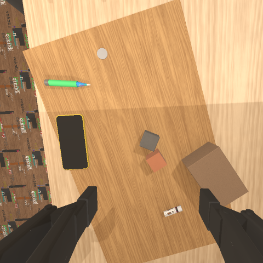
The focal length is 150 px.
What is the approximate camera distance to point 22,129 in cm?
135.0

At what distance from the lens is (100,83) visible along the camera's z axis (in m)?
0.366

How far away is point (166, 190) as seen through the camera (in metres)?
0.387

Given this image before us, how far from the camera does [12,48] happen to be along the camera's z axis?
4.137ft

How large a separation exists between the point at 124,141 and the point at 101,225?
251mm

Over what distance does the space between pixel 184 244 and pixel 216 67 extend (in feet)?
1.609

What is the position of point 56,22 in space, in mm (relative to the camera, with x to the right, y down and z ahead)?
(-172, -254, 358)

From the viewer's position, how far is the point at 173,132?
364 millimetres

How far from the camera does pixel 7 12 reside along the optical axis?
4.022 feet

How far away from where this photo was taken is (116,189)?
1.315 feet

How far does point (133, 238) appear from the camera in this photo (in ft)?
1.368

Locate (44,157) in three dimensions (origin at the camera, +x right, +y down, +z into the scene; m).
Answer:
(-0.752, 0.223, 1.366)

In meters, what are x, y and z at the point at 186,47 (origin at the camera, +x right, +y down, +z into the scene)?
(0.133, -0.201, 0.333)

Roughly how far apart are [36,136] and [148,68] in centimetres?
132.5

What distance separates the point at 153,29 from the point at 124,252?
1.979 ft

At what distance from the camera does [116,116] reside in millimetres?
373
